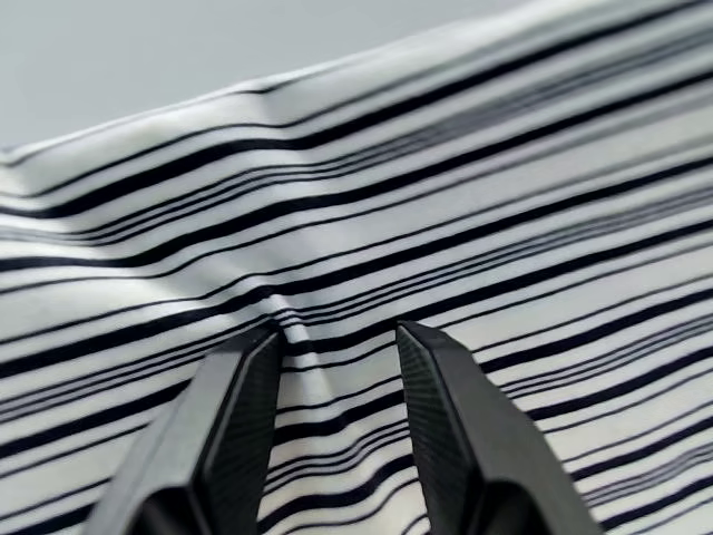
what is distance of the point at (310, 104) to the camera 0.091 m
So how far away from us is the point at (694, 492) in this picture? 0.124 m
Work out how far the point at (661, 346) is from the camera's viewpoint. 0.116 m
Can you see whether the point at (412, 54) or the point at (696, 453) is farther from the camera? the point at (696, 453)
How far apart are the point at (661, 346) and the point at (367, 438) in real space, point to point? 0.106 m
Let me check the distance from the point at (694, 492) to the point at (310, 104). 0.193 m
How far from the point at (198, 221) is the point at (412, 54)? 0.073 m
